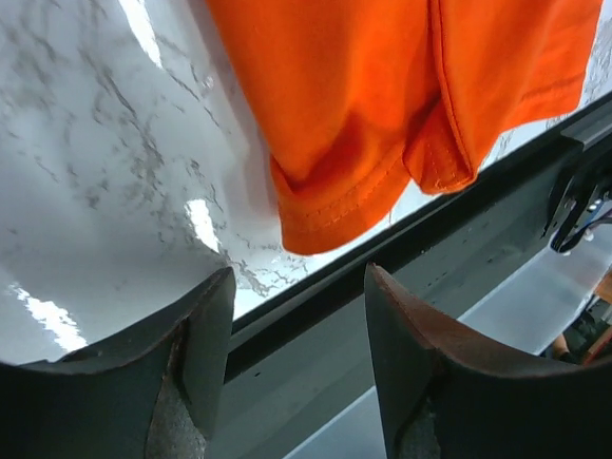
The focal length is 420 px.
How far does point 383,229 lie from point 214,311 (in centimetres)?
11.6

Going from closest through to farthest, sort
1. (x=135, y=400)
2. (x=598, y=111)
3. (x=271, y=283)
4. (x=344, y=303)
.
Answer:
(x=135, y=400)
(x=271, y=283)
(x=344, y=303)
(x=598, y=111)

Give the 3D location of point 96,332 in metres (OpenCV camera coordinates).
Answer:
(-0.066, 0.033, 0.129)

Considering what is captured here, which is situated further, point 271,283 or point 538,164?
point 538,164

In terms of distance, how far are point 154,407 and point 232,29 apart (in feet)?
0.260

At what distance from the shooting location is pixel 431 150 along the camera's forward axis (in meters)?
0.154

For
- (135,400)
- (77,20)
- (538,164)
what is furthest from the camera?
(538,164)

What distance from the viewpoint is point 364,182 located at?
5.47 inches

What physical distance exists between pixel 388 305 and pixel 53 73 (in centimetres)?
9.3

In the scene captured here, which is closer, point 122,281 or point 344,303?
point 122,281

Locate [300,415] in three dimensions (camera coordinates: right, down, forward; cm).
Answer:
(-0.4, 11.3, 25.1)

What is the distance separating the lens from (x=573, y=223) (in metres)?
0.357

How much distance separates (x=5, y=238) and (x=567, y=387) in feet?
0.371

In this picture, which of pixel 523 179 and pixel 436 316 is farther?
pixel 523 179

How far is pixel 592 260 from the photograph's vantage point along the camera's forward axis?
58.7 centimetres

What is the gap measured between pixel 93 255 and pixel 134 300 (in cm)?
2.3

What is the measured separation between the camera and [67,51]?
0.275 ft

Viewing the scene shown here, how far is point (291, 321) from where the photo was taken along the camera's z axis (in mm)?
201

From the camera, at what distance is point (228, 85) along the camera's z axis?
0.111 metres

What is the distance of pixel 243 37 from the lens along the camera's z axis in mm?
94

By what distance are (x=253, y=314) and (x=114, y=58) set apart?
0.116 metres

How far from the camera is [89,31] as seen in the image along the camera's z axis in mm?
85

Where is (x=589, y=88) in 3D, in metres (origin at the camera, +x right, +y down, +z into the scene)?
(0.180, -0.090, 0.261)
